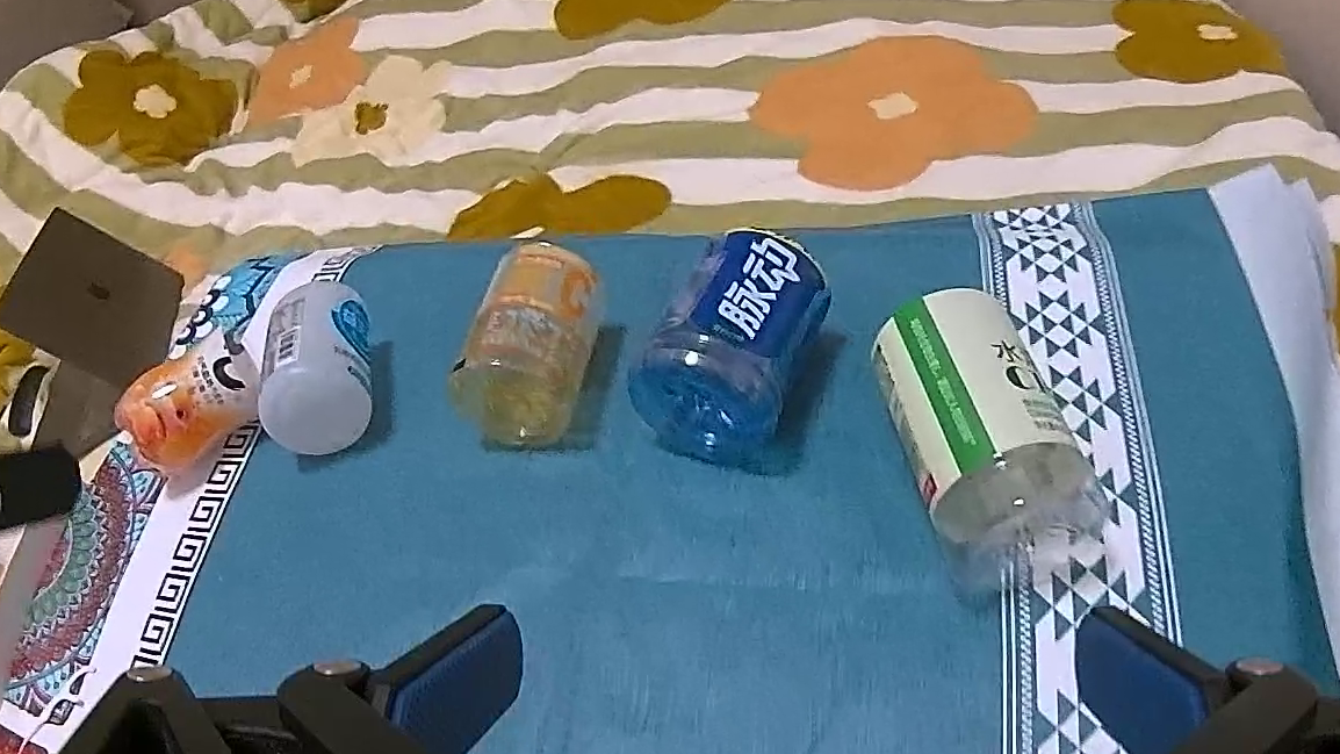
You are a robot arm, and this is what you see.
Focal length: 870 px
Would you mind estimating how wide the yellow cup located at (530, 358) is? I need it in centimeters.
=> About 5.7cm, judging by the image.
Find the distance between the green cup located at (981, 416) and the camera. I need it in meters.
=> It's about 0.300m away.
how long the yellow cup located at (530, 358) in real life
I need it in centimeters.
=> 9.7cm, roughly.
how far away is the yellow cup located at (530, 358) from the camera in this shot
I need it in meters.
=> The depth is 0.358m.
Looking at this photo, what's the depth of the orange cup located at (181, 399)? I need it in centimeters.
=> I'd estimate 37.9cm.
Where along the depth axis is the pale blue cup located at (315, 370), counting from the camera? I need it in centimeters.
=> It's roughly 37.0cm from the lens.
